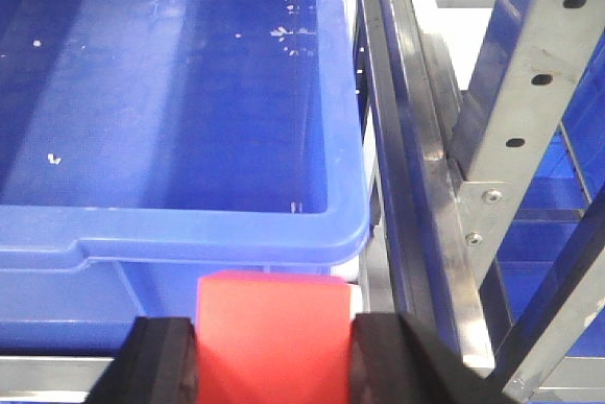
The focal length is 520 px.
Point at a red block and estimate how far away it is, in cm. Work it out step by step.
Position in the image: (272, 331)
Edge pixels: (197, 355), (348, 359)
Span in pixels = sqrt((348 - 197)**2 + (359 - 355)**2) = 151 px
Physical span ~ 3.1 cm
Depth = focal length * physical span / span in pixels = 520 * 3.1 / 151 = 10.7 cm
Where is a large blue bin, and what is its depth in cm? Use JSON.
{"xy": [147, 134], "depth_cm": 47.3}
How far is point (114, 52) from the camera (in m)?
0.54
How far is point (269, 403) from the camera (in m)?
0.11
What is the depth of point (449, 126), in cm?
45.5
